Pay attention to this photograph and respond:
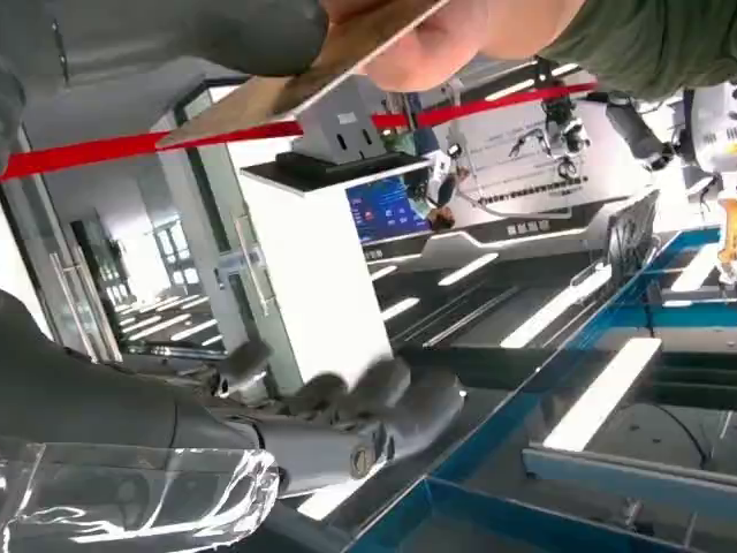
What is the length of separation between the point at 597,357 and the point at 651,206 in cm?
220.4

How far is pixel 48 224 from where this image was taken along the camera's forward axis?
2.829 m

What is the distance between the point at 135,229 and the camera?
410.4 cm

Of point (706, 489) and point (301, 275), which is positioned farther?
point (301, 275)

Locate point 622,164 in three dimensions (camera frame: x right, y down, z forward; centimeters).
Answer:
(286.8, -127.6, 588.9)

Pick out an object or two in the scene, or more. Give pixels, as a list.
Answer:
- card (303, 76)

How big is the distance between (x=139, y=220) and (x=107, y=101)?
1283mm

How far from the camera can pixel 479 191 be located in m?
7.071

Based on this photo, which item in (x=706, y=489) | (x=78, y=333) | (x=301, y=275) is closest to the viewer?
(x=706, y=489)

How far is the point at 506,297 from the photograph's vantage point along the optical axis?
6.159 metres

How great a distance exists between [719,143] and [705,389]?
202.8 cm

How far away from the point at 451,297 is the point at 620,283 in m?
2.267

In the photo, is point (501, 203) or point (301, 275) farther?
point (501, 203)

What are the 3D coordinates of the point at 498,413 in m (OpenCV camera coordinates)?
(0.768, 0.818, 3.046)

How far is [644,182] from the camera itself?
5812 millimetres

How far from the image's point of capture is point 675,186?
5.698 meters

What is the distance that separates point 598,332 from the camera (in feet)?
13.441

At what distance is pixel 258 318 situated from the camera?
3783 millimetres
